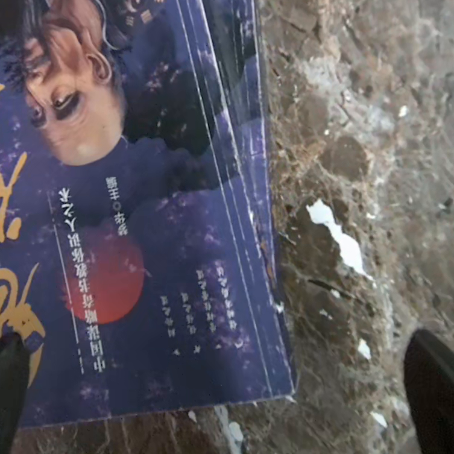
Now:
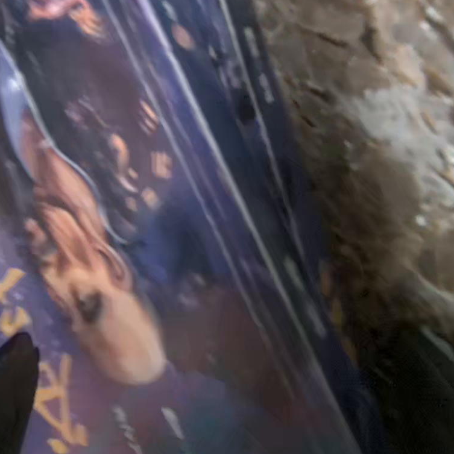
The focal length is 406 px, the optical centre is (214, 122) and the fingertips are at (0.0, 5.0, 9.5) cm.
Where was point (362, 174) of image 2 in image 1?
[299, 104]
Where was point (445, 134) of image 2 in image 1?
[345, 83]
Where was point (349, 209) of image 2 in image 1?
[289, 126]
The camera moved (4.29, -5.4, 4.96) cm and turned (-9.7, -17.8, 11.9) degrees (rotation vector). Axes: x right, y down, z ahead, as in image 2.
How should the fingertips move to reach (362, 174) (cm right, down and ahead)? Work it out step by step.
Match in image 1: (299, 104)
Lens distortion: small
Corrected for the turn = (299, 104) rotated by (9.7, 17.8, -11.9) degrees = (434, -7)
Shift in y = -7 − 174 = -181 px
Pixels from centre = -7 − 122 = -129 px
Depth = (focal length × move down − pixels from centre × move ahead) / shift = (406 × (-5.4) − (-129) × 4.96) / (-181) = (-2192.4 − (-639.84)) / (-181) = -1552.56 / (-181) = 8.6 cm
Right of the camera = (x − centre x) × depth / focal length = (362 − 214) × 8.6 / 406 = 3.1 cm
Down from the camera = (y − centre y) × depth / focal length = (174 − 122) × 8.6 / 406 = 1.1 cm
From the fingertips = (right, down, depth) − fingertips = (3.1, 1.1, 8.6) − (0.0, 5.0, 9.5) = (3.1, -3.9, -0.9) cm
Would closing now pinch that exact spot? no
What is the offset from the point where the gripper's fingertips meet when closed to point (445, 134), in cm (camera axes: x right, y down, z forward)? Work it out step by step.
Match in image 1: (345, 83)
Lens distortion: small
Corrected for the turn = (345, 83) rotated by (9.7, 17.8, -11.9) degrees = (492, -49)
Shift in y = -49 − 134 = -183 px
Pixels from centre = -49 − 122 = -171 px
Depth = (focal length × move down − pixels from centre × move ahead) / shift = (406 × (-5.4) − (-171) × 4.96) / (-183) = (-2192.4 − (-848.16)) / (-183) = -1344.24 / (-183) = 7.3 cm
Right of the camera = (x − centre x) × depth / focal length = (445 − 214) × 7.3 / 406 = 4.2 cm
Down from the camera = (y − centre y) × depth / focal length = (134 − 122) × 7.3 / 406 = 0.2 cm
From the fingertips = (right, down, depth) − fingertips = (4.2, 0.2, 7.3) − (0.0, 5.0, 9.5) = (4.2, -4.8, -2.2) cm
Would closing now pinch that exact spot? no
